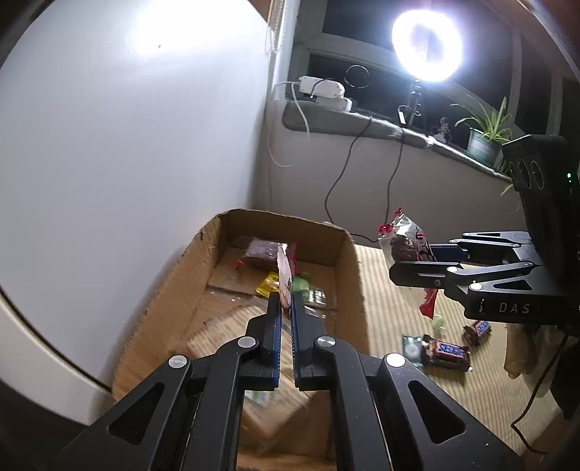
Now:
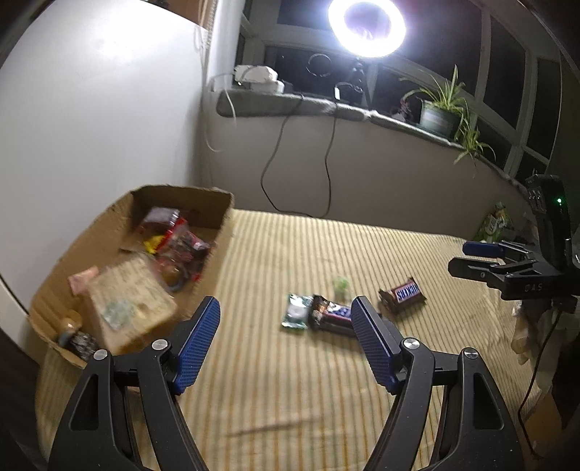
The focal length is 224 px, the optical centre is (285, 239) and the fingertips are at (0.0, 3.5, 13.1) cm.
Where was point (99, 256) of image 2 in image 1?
[188, 297]
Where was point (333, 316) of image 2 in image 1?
[442, 353]
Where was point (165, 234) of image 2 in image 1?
[275, 273]
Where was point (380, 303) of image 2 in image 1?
[463, 336]
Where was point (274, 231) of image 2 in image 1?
[372, 267]
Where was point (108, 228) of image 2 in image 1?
[196, 261]
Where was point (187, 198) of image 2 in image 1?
[289, 229]
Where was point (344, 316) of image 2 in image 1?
[450, 353]
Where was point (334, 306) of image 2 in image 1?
[441, 344]
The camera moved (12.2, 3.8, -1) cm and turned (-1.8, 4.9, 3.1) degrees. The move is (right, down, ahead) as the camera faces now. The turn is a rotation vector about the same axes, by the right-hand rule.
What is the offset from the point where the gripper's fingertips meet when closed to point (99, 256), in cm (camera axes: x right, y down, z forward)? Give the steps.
Match in image 1: (188, 297)
Lens distortion: too large to triangulate
Depth by eye ≈ 20.9 cm
Right of the camera ≈ -23.6 cm
Down from the camera ≈ 2.1 cm
From the fingertips = (right, down, depth) - fingertips = (-23.6, 2.1, 20.9) - (0.0, 3.5, 13.1) = (-23.6, -1.4, 7.8) cm
Between the fingers? no
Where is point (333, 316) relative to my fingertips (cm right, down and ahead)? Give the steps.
Match in image 1: (442, 353)
Lens distortion: too large to triangulate
Depth by eye ≈ 21.2 cm
Right of the camera ≈ 4.8 cm
Down from the camera ≈ 7.7 cm
From the fingertips = (right, down, depth) - fingertips = (4.8, 7.7, 21.2) - (0.0, 3.5, 13.1) = (4.8, 4.2, 8.1) cm
Between the fingers? no
